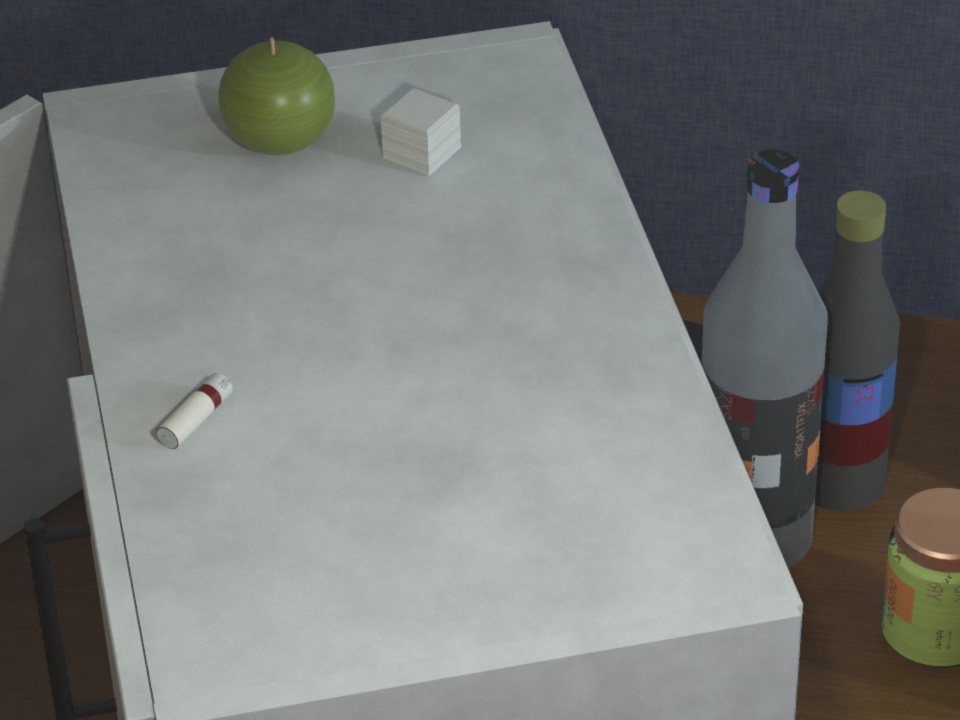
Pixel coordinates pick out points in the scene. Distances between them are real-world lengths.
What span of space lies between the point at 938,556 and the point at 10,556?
60.4cm

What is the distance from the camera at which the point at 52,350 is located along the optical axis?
1888mm

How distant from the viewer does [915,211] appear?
2.44 m

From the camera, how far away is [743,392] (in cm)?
180.4

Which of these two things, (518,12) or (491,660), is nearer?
(491,660)

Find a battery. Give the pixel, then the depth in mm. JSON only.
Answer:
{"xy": [194, 410], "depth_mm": 1543}

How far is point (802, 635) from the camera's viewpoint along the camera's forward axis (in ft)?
6.10

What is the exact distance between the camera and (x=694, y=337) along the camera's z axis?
207.0cm

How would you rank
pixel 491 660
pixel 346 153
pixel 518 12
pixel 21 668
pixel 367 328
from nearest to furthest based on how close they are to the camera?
pixel 491 660 → pixel 367 328 → pixel 346 153 → pixel 21 668 → pixel 518 12

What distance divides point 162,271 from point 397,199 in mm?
145

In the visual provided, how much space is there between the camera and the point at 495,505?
150.2 centimetres

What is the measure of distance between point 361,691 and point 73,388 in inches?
10.87

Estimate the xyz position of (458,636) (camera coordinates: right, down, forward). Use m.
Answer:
(-0.010, 0.134, 1.432)

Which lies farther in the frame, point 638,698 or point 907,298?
point 907,298

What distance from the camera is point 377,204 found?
5.561ft

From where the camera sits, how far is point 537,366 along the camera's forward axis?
1583 mm

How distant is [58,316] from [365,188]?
274mm

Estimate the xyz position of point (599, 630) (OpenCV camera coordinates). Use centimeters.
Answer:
(5.8, 13.1, 143.2)
